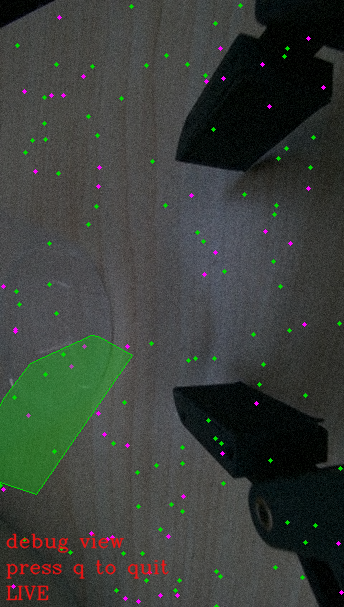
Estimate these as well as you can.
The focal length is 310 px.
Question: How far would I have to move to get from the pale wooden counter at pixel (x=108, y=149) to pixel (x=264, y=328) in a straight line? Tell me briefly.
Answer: Approximately 102 millimetres.

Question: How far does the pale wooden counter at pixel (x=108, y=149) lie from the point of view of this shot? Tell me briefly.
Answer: Approximately 137 millimetres.

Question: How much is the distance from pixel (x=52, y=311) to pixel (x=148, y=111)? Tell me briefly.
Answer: Close to 101 millimetres.

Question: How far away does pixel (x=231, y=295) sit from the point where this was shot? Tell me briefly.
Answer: Close to 109 millimetres.

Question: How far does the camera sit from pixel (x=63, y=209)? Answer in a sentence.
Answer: It's roughly 151 millimetres from the lens.

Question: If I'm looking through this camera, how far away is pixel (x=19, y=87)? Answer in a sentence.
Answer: I'd estimate 169 millimetres.

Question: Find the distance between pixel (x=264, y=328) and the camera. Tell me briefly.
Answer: Maybe 103 millimetres.

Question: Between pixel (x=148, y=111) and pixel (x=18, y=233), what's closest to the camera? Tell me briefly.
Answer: pixel (x=148, y=111)

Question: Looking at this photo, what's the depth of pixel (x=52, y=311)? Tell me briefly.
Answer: 155 millimetres, roughly.

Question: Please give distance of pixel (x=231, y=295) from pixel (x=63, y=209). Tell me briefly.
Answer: roughly 95 millimetres

